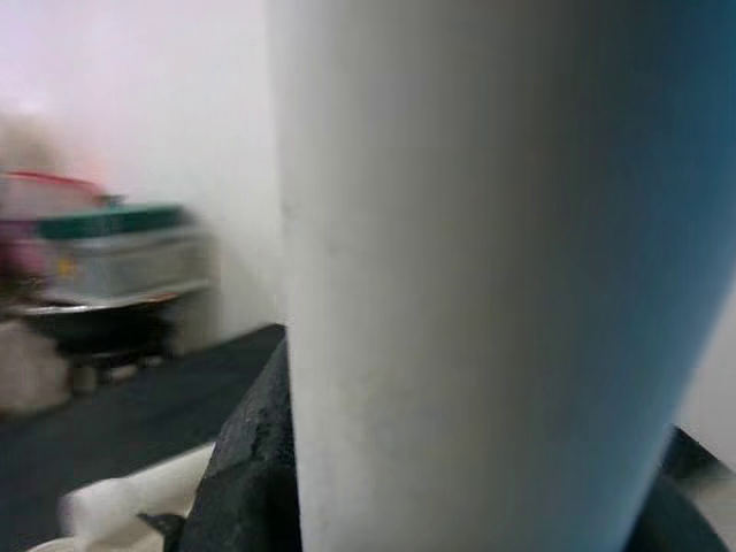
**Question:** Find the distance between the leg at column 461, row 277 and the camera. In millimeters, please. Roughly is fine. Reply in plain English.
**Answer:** Depth: 50 mm.

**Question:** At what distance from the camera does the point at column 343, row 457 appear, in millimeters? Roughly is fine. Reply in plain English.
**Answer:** It's about 63 mm away.

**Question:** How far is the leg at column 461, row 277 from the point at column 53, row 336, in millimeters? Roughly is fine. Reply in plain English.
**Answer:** Estimated: 1062 mm.

